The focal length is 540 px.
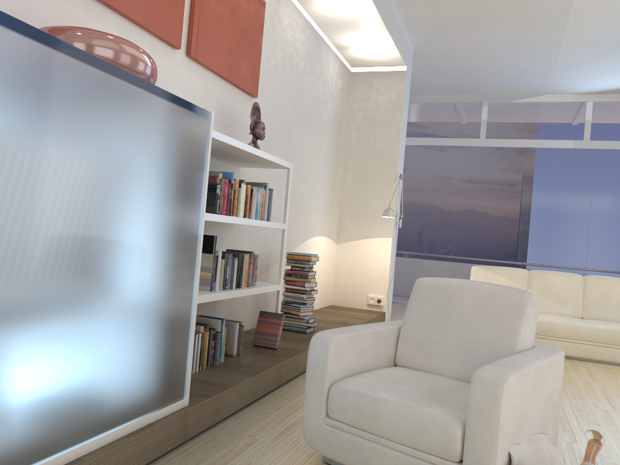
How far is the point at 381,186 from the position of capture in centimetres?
674

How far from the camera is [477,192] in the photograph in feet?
48.3

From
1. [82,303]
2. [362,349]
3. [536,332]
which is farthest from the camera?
[536,332]

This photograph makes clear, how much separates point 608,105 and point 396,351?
24.9ft

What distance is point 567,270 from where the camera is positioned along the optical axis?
8.35 m

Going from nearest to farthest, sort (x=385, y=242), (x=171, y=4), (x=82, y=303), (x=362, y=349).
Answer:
(x=82, y=303) → (x=362, y=349) → (x=171, y=4) → (x=385, y=242)

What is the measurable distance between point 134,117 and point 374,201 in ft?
16.3

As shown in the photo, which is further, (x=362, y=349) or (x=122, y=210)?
(x=362, y=349)

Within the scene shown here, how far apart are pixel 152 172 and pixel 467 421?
1.55 metres

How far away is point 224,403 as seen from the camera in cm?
283

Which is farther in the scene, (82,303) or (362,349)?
(362,349)

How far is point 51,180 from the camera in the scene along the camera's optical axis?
1.69m

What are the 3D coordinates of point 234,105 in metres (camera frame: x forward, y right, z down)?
(4.12, -0.58, -0.98)

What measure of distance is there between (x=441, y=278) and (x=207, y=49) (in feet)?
7.17

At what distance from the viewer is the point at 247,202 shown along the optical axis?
3599mm

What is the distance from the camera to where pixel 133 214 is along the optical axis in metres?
2.07

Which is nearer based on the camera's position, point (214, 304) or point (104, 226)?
point (104, 226)

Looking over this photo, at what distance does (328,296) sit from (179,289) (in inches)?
176

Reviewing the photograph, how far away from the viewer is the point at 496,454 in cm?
191

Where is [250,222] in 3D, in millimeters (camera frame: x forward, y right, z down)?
(3513, -390, -65)

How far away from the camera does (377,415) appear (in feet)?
7.26

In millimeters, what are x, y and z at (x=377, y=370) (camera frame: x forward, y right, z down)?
(2624, 330, 676)

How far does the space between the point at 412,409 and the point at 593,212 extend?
24.1 feet
